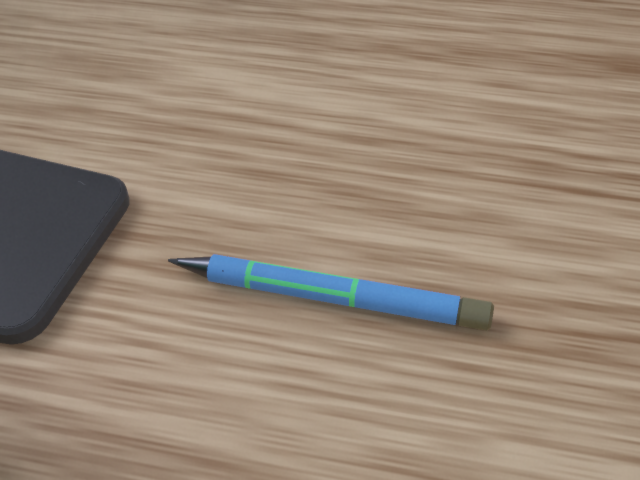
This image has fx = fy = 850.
closer to camera (the surface at x=90, y=4 vs the surface at x=28, y=227): the surface at x=28, y=227
far object the surface at x=221, y=63 vs the pen at pixel x=342, y=290: the surface at x=221, y=63
the surface at x=511, y=393 camera depth: 10 inches
the surface at x=542, y=451 camera depth: 9 inches
the surface at x=451, y=302 distance from viewpoint: 10 inches
depth of the surface at x=140, y=317: 11 inches
d(the pen at pixel x=342, y=290, the surface at x=221, y=63): 6 inches
